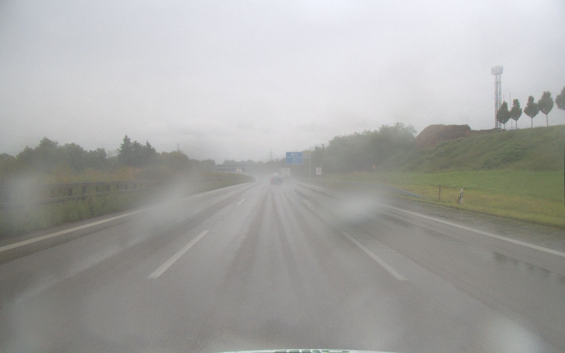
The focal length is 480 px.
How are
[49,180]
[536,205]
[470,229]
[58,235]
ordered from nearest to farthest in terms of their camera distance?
[58,235]
[470,229]
[49,180]
[536,205]

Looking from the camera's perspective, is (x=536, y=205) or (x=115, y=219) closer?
(x=115, y=219)

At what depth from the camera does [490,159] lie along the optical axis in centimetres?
6264

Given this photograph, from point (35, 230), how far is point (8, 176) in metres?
1.66

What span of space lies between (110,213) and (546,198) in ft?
70.1

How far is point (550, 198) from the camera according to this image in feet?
80.6

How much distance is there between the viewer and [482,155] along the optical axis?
73.4 m

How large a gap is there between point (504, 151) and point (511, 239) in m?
56.9

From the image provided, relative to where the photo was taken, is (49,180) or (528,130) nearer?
(49,180)

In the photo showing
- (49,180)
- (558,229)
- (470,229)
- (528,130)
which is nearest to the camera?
(470,229)

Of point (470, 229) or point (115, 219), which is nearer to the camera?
point (470, 229)

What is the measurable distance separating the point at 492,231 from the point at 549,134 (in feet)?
184

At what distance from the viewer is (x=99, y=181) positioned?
20.1 m

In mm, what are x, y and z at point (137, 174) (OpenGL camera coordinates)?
(-9092, -50, -28920)

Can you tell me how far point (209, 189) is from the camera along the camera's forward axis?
46567 mm

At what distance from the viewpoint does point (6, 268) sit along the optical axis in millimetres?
7739

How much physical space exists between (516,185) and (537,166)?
2088cm

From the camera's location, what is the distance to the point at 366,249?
10.1 m

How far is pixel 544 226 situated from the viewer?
15.8 m

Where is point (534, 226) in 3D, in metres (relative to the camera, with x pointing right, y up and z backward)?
(8.65, -1.76, -16.63)

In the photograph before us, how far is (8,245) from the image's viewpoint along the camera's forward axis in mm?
10140

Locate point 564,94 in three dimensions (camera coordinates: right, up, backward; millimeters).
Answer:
(39828, 10778, -68307)

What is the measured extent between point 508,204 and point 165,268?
21632 mm
